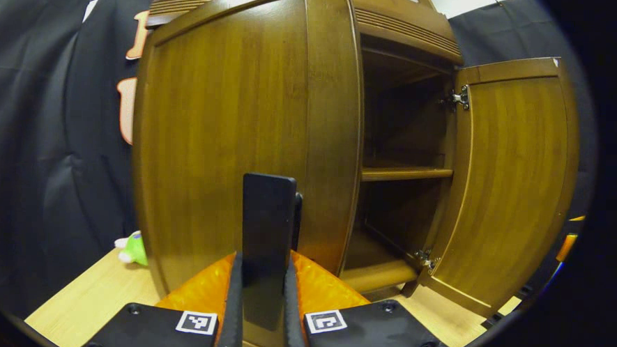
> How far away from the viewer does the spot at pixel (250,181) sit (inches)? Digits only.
4.4
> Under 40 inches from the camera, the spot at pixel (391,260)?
Yes.
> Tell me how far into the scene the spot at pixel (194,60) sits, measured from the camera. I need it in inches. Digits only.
7.0
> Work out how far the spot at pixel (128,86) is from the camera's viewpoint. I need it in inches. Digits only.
23.4
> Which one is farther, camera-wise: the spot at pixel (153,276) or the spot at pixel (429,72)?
spot at pixel (429,72)
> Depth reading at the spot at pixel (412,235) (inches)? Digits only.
19.8
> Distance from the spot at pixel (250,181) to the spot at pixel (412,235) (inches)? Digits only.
20.6
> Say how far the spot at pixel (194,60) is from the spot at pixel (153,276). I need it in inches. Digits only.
15.4
